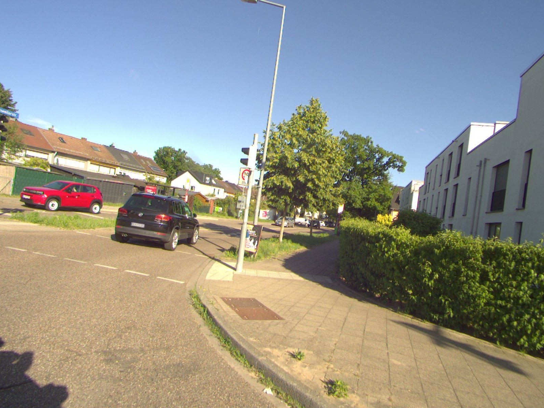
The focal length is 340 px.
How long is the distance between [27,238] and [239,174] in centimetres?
609

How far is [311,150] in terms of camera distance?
15.8 meters

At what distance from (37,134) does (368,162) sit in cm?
4553

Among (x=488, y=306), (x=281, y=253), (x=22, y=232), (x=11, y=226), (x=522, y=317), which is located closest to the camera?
(x=522, y=317)

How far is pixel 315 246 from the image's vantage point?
19.9 metres

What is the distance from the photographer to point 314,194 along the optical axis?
55.7ft

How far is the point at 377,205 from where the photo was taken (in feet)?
153

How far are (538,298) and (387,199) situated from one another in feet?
149

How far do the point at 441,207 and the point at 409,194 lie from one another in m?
25.4

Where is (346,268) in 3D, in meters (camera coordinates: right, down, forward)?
(1.84, 1.54, 8.21)

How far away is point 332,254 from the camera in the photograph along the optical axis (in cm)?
1608

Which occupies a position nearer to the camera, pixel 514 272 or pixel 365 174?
pixel 514 272

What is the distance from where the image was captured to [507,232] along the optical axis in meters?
14.6

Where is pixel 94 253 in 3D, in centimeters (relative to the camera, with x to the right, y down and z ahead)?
(-434, 116, 819)

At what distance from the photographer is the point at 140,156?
62740mm

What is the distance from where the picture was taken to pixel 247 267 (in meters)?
9.42

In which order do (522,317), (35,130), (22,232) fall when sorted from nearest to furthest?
(522,317), (22,232), (35,130)

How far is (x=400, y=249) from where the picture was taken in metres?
6.43

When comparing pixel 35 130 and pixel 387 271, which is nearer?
pixel 387 271

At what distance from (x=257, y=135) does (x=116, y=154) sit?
54365 millimetres

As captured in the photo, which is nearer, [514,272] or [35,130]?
[514,272]

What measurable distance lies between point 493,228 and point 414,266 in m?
14.5

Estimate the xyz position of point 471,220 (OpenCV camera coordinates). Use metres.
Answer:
(11.86, 0.93, 19.79)
